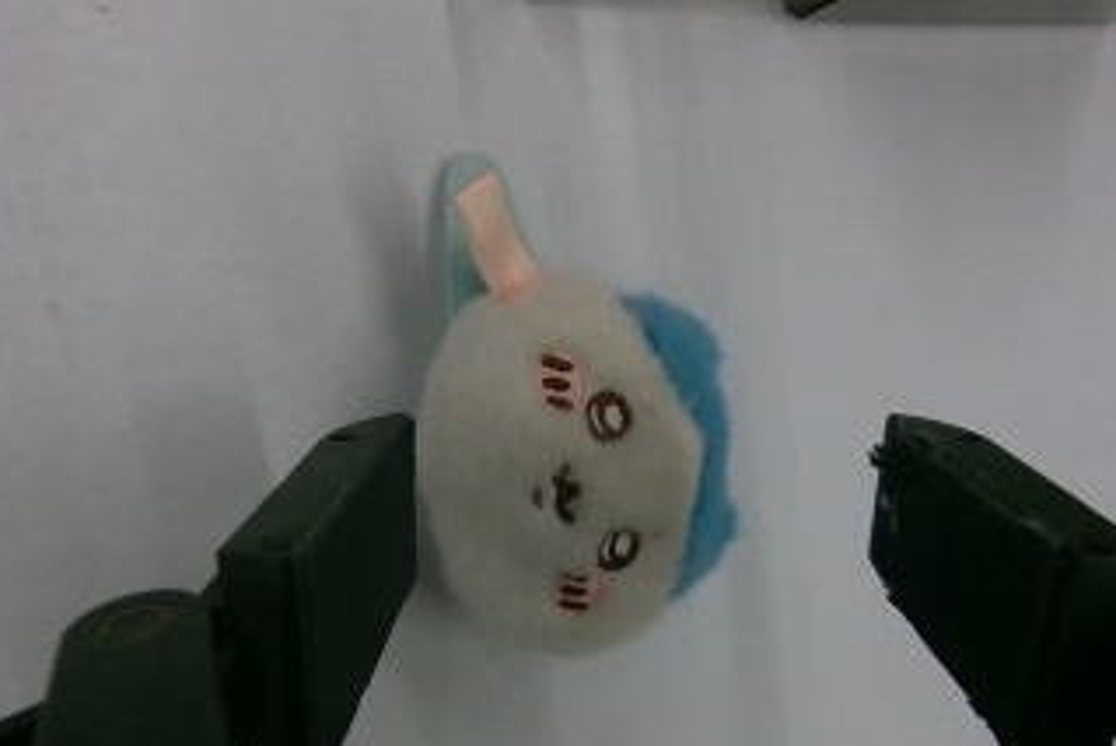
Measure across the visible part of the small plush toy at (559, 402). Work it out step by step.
Actual span ≈ 4.9 cm
Endpoints: (421, 402), (722, 402)
Span in the image = 722 - 421 = 301 px
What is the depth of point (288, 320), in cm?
12.4
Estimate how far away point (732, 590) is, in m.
0.177
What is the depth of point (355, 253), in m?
0.128
